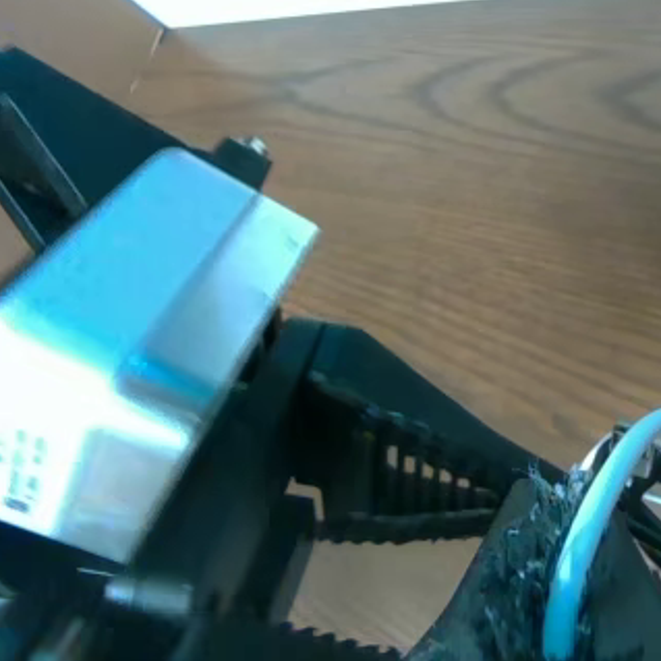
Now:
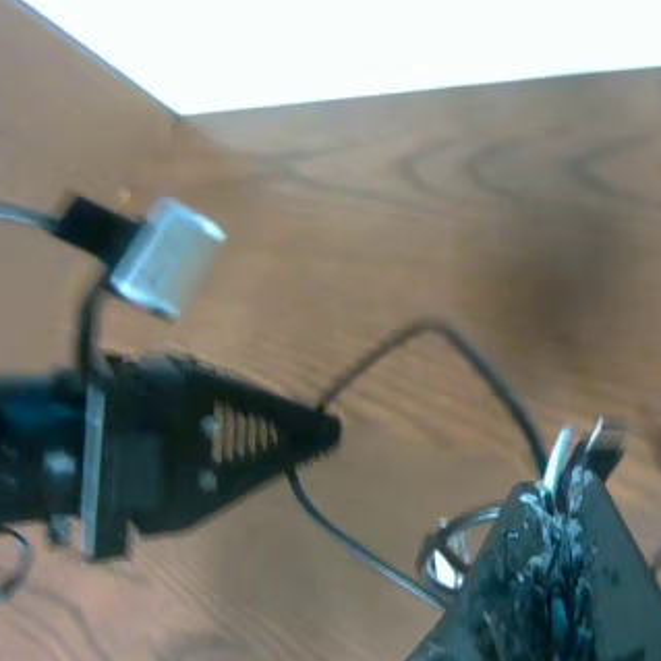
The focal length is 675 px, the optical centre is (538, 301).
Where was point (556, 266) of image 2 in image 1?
[595, 208]
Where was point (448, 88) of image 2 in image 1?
[469, 1]
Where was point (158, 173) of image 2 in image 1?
[147, 93]
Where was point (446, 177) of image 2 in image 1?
[468, 103]
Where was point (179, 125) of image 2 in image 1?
[167, 40]
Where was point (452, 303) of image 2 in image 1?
[476, 247]
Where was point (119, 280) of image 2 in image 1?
moved
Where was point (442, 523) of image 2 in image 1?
hidden
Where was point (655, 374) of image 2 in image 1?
out of view
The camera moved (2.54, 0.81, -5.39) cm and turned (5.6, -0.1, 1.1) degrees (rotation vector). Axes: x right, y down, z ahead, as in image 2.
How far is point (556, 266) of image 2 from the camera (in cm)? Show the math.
In image 1: (595, 208)
Lens distortion: small
Corrected for the turn = (595, 208) rotated by (-5.6, 0.1, -1.1) degrees = (595, 273)
Disparity in x = 595 − 556 = 39 px
Pixels from centre = 595 − 538 = 57 px
Depth = (focal length × move right − pixels from centre × move ahead) / disparity = (675 × 2.54 − 57 × (-5.39)) / 39 = (1714.5 − (-307.23)) / 39 = 2021.73 / 39 = 51.8 cm
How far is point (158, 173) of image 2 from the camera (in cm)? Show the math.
In image 1: (147, 93)
Lens distortion: small
Corrected for the turn = (147, 93) rotated by (-5.6, 0.1, -1.1) degrees = (155, 171)
Disparity in x = 155 − 158 = -3 px, too small to triangulate
Depth by eye ≈ 91.8 cm
